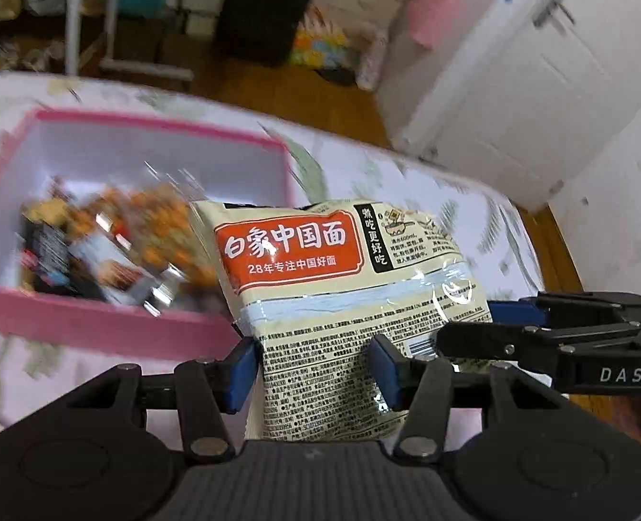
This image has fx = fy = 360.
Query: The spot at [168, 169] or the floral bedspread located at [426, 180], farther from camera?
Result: The floral bedspread located at [426, 180].
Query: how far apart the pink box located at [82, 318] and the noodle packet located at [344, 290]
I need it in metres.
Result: 0.191 m.
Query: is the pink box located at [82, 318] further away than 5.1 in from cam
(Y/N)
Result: Y.
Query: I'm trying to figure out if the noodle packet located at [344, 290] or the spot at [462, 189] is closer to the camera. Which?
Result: The noodle packet located at [344, 290].
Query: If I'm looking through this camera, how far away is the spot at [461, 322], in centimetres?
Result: 16.8 cm.
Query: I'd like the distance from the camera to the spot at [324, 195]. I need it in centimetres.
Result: 48.9 cm.
